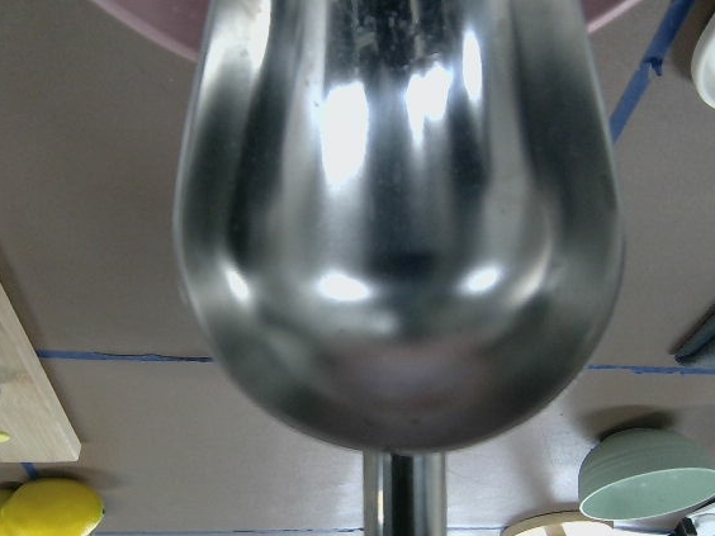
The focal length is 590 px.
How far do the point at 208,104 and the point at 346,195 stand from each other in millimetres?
32

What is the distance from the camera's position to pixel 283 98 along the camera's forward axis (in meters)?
0.090

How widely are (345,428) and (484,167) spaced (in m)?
0.048

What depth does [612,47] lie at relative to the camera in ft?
0.880

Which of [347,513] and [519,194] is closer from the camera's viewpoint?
[519,194]

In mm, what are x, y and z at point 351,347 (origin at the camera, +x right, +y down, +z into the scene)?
(-1, 12, 90)

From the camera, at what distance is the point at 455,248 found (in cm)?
8.8

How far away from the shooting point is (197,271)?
101 mm

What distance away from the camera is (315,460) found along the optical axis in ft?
1.929

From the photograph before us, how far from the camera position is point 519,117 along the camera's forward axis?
9.1 centimetres

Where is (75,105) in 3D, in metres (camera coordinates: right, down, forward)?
(-0.132, -0.076, 0.273)

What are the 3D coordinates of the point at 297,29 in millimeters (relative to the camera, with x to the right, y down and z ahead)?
(-9, -36, 90)

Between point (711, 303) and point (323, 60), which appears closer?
point (323, 60)

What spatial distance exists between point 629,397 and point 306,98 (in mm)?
527

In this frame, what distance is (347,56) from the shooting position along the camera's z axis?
0.087 metres

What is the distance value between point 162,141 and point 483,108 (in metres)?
0.237

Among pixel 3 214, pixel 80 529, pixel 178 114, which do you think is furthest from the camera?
pixel 80 529

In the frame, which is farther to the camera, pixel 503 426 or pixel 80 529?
pixel 80 529

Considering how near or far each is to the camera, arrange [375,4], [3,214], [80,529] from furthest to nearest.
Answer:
[80,529] > [3,214] > [375,4]

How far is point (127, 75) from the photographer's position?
0.865 feet

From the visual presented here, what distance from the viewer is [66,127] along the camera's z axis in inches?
11.08

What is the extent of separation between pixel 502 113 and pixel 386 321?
0.036 m

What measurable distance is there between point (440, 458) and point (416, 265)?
0.126 ft
